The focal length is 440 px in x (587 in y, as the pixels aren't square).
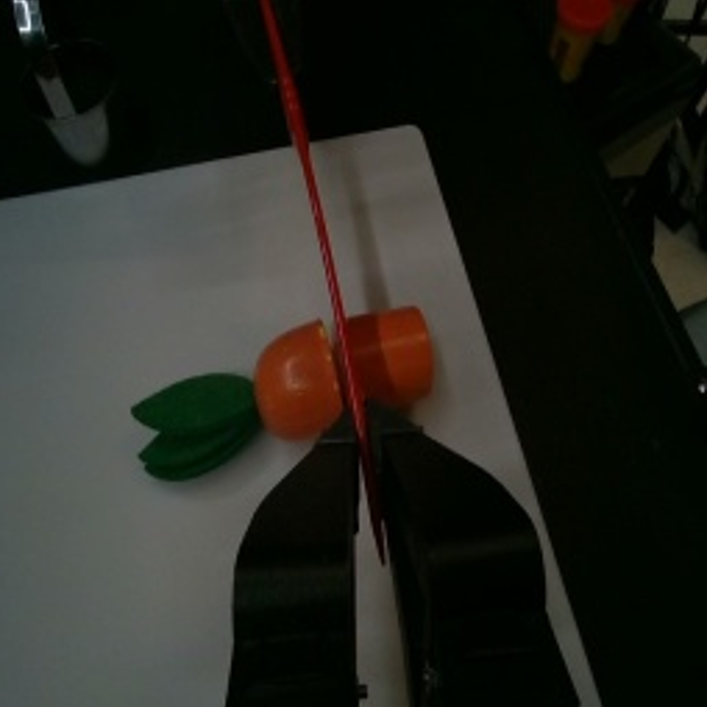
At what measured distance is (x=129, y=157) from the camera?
27.8cm

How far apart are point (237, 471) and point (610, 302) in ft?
0.723

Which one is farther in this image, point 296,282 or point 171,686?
point 296,282

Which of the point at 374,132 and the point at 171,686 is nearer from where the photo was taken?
the point at 171,686

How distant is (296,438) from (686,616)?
0.188 m

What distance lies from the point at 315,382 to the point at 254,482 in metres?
0.052

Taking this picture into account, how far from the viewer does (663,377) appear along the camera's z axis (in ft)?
0.777

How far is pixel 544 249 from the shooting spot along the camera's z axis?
0.264m

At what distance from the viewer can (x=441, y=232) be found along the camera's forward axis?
26.5 cm

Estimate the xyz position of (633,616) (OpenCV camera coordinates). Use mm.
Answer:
(127, 90, 196)

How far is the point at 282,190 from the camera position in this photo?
271 mm

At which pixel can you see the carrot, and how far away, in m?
(302, 382), 0.191 m

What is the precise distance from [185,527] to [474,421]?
0.480 ft

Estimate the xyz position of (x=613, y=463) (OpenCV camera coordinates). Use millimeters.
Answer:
(133, 42, 220)

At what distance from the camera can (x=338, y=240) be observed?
26.0cm

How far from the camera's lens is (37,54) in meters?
0.227

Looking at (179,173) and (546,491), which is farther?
(179,173)

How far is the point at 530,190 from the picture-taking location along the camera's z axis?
28.0 centimetres

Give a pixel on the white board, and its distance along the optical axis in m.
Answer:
[165,249], 0.254 m
